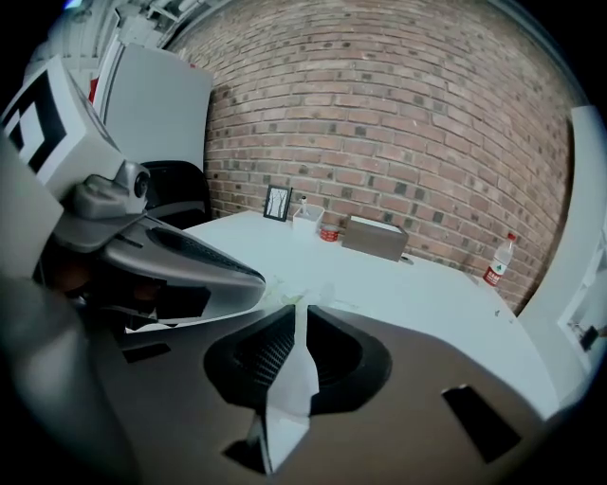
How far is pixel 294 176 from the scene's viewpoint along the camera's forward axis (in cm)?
56.9

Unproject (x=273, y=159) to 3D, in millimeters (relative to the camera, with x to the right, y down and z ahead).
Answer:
(-122, -339, 572)

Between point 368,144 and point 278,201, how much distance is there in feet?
1.375

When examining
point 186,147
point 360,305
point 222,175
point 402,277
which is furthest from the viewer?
point 222,175

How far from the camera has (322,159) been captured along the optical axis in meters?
0.505

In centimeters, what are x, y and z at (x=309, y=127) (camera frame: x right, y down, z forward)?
(3.1, -42.8, 47.5)

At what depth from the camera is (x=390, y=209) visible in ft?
1.561

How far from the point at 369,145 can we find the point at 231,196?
2.290ft

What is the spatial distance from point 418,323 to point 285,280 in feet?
0.943

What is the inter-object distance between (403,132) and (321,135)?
11.81 inches

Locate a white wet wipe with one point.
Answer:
[290,380]

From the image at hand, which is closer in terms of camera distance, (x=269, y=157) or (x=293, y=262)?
(x=293, y=262)

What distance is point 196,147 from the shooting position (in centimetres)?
56.1

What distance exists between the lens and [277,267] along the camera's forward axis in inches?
13.10

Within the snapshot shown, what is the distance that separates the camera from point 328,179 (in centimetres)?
52.4

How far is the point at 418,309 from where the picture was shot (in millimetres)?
240

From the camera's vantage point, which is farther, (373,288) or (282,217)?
(282,217)

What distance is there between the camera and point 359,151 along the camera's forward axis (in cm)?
44.7
